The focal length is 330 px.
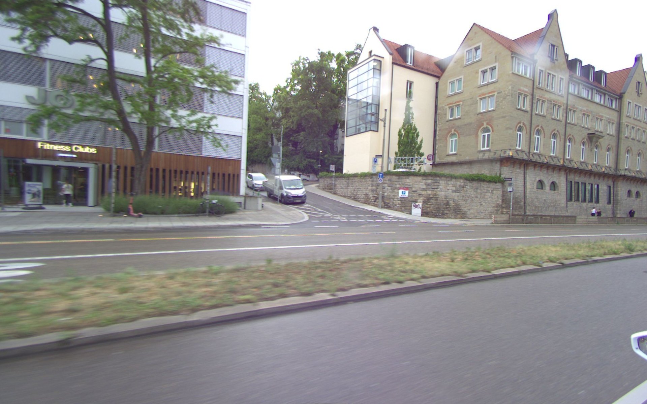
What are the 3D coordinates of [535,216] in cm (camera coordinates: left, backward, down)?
(-1861, -2949, 106)

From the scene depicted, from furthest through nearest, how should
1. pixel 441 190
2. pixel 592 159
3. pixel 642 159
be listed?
pixel 642 159
pixel 592 159
pixel 441 190

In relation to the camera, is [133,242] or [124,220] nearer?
[133,242]

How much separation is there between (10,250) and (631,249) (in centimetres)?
1825

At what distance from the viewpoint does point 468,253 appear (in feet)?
28.2

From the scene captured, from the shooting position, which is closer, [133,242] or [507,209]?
[133,242]

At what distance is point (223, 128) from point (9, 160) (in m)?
14.6

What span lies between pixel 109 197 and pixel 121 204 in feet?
3.07

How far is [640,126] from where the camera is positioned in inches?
1872

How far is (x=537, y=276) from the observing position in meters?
6.92

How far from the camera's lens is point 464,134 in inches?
1494

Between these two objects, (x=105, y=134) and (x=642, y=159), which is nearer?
(x=105, y=134)

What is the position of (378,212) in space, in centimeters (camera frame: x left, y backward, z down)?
(-415, -2632, 64)

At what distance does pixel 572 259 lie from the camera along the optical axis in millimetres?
8852

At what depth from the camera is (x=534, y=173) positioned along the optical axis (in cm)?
3577

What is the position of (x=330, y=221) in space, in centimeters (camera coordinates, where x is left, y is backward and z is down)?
(-27, -1949, 98)

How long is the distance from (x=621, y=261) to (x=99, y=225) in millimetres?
18168

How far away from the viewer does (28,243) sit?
924 cm

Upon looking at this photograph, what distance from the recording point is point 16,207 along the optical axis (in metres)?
17.3

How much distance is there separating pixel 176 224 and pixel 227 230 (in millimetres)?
2913

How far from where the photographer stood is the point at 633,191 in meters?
47.5

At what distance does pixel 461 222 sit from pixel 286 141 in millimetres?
36772

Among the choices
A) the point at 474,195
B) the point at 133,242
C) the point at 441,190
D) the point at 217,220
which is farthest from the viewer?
the point at 474,195
